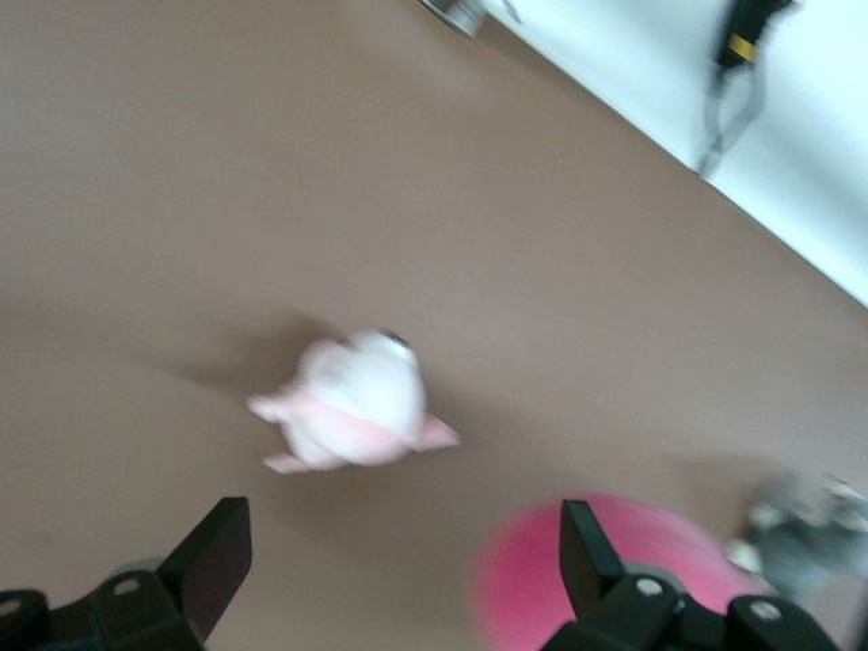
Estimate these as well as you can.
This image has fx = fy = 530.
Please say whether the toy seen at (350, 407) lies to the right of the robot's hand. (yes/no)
No
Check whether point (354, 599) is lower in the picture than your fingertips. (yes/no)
Yes
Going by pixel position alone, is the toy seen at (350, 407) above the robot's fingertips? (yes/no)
Yes
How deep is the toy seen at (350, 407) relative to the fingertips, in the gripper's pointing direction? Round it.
About 0.24 meters
